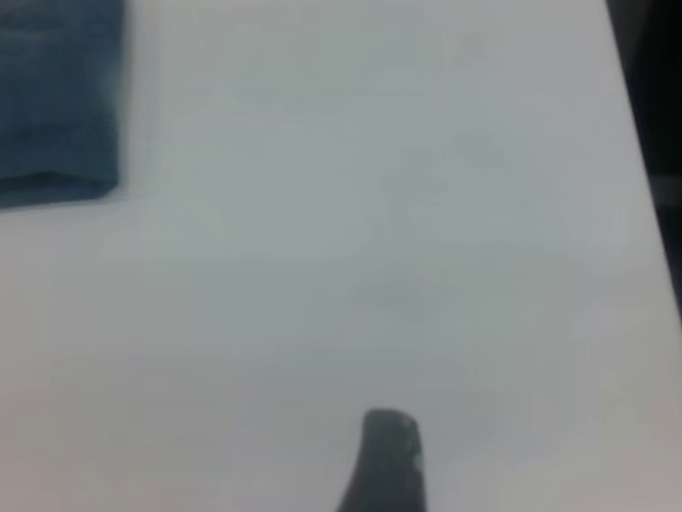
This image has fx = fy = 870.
> What's the depth to the point at (611, 499) in metres?
0.418 meters
> Estimate depth: the point at (569, 429). [metres]
0.434 meters
> Which of the two, the point at (542, 129) or the point at (451, 348), is further from the camera?
the point at (542, 129)
